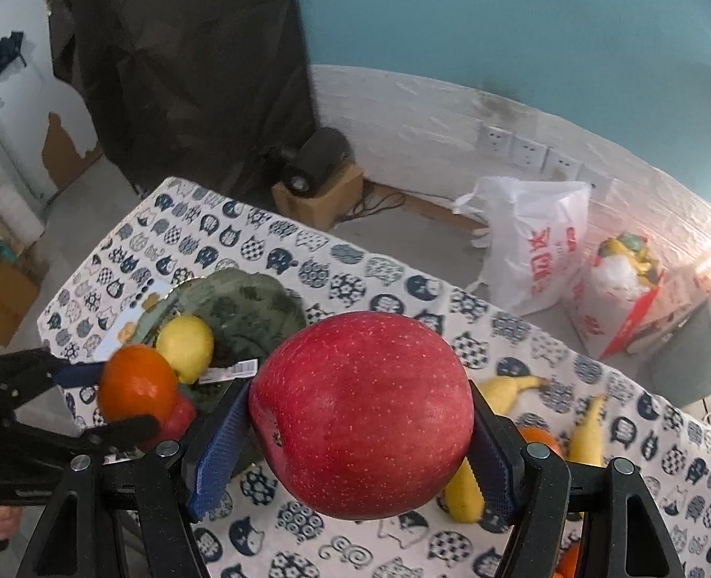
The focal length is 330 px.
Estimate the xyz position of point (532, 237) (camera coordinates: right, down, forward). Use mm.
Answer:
(368, -109, 598)

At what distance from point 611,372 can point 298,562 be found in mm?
356

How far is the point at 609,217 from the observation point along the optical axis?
58.8 centimetres

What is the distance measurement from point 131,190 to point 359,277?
1570mm

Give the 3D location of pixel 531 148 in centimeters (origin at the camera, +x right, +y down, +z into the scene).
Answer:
(40.2, -32.6, 61.7)

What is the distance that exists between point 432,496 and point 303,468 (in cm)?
4.1

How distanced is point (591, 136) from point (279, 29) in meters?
0.779

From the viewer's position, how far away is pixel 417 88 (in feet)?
2.220

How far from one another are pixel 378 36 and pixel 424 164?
37.9 centimetres

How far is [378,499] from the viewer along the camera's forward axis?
3.00 inches

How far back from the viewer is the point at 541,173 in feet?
2.114

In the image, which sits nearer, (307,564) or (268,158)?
(307,564)

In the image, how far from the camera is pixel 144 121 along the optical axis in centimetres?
53.8

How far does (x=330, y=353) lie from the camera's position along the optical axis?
88 millimetres

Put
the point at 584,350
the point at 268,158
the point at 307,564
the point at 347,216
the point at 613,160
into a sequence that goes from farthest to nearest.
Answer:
the point at 347,216
the point at 268,158
the point at 584,350
the point at 613,160
the point at 307,564

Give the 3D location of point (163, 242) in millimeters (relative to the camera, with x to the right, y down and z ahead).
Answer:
(-318, -81, 468)

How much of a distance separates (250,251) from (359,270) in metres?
0.160

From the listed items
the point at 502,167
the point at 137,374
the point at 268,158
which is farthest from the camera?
the point at 268,158

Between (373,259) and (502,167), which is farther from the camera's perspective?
(502,167)

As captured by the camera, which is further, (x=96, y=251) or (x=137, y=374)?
(x=96, y=251)

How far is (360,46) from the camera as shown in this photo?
2.155 feet

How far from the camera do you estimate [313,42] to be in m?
0.706

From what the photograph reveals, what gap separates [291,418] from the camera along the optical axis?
0.268 ft
